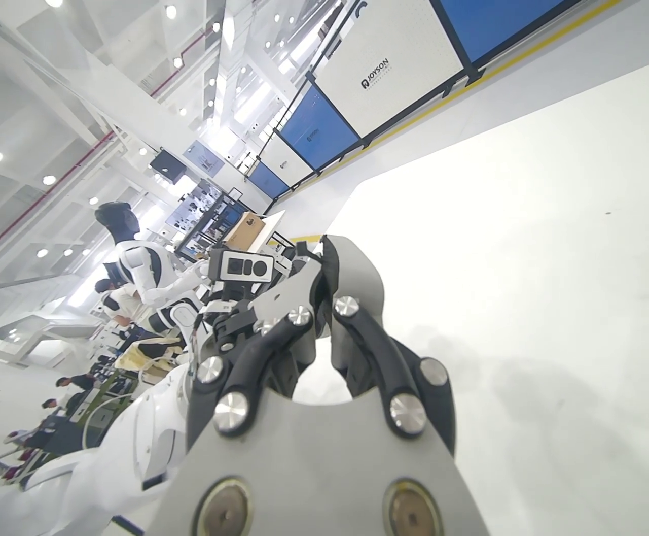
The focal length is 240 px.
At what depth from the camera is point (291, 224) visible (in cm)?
335.8

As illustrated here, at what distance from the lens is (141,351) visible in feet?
8.210

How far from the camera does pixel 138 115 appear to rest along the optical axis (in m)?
3.895

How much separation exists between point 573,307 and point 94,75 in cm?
536.2

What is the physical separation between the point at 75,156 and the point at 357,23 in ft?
16.232

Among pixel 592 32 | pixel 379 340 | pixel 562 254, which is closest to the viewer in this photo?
pixel 379 340

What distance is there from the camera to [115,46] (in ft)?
11.471

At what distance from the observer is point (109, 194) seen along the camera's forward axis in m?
4.451

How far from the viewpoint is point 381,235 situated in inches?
18.54

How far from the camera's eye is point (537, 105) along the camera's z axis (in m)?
1.213

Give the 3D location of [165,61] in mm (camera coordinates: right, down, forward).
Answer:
(-3059, -3657, 4214)

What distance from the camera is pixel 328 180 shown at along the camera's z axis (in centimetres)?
320.3

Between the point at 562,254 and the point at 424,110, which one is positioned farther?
the point at 424,110

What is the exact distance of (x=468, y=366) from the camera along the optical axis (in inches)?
8.77

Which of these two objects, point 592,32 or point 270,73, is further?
point 270,73

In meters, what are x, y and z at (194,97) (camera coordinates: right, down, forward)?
(-2.753, -3.272, 4.635)

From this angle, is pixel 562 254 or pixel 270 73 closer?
pixel 562 254

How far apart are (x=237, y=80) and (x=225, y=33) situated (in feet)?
2.261

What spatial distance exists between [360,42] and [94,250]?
18.925 feet

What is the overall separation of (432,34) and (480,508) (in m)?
2.598

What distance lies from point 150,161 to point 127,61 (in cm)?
160.8

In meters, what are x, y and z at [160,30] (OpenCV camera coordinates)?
(-2.924, -3.925, 3.904)

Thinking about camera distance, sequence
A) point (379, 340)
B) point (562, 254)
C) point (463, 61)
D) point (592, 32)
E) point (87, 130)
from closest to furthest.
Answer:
point (379, 340)
point (562, 254)
point (592, 32)
point (463, 61)
point (87, 130)
